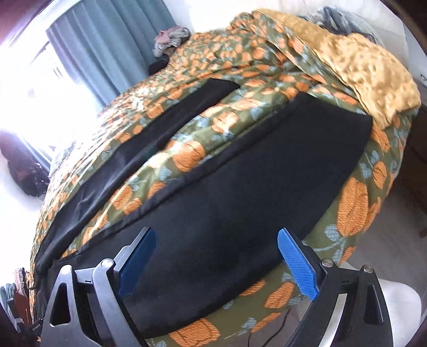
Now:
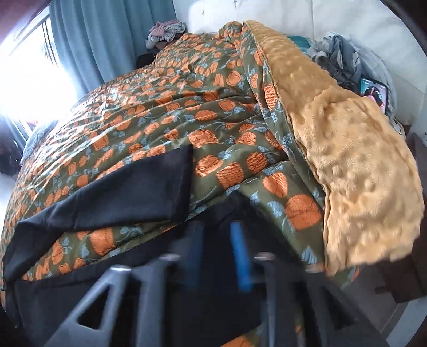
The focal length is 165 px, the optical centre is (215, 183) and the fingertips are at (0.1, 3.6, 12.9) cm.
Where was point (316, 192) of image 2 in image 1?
[347, 90]
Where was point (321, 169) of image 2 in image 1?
[343, 71]
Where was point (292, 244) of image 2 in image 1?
[348, 109]
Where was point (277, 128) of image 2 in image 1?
[308, 61]
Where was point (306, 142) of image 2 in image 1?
[329, 60]
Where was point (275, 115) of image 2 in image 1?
[305, 54]
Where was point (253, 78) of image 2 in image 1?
[280, 41]
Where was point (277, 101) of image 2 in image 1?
[303, 46]
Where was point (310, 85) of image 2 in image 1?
[319, 34]
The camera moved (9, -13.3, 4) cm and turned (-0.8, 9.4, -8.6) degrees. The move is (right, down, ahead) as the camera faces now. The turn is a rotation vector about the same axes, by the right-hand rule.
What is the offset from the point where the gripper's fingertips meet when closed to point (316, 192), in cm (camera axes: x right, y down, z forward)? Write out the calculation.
Match in image 1: (347, 90)
Lens distortion: too large to triangulate
Depth ≈ 16.0 cm
Right of the camera ≈ 11.3 cm
Down from the camera ≈ 1.0 cm
Offset = (right, down, depth) − fingertips = (11.3, 1.0, 16.0) − (0.1, 3.6, 12.9) = (11.2, -2.6, 3.1) cm
If I closed now, would that point be between the fingertips? no
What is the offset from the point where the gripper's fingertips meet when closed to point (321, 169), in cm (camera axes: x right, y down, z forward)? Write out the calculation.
Match in image 1: (343, 71)
Lens distortion: too large to triangulate
Depth ≈ 13.8 cm
Right of the camera ≈ 10.5 cm
Down from the camera ≈ -1.4 cm
Offset = (right, down, depth) − fingertips = (10.5, -1.4, 13.8) − (0.1, 3.6, 12.9) = (10.4, -5.0, 0.9) cm
If I closed now, would that point be between the fingertips? no
